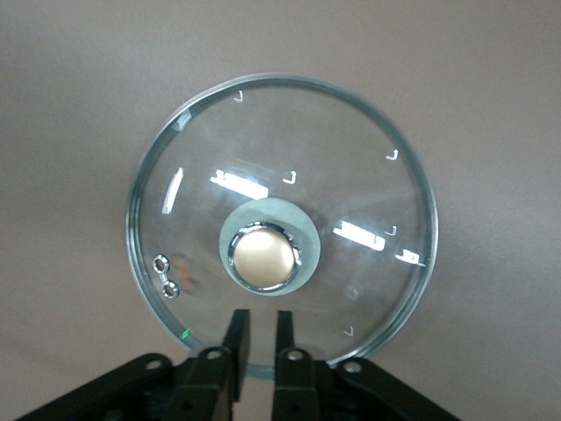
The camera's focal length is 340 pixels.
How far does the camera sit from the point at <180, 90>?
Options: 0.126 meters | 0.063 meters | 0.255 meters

0.255 meters

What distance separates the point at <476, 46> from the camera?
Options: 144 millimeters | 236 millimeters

236 millimeters

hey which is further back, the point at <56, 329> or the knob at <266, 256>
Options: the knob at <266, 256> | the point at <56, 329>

the point at <56, 329>

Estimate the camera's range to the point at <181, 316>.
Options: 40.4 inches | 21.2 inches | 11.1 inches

11.1 inches

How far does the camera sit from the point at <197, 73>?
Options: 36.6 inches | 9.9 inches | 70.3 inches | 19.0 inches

9.9 inches

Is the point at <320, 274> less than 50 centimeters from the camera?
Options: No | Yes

Yes

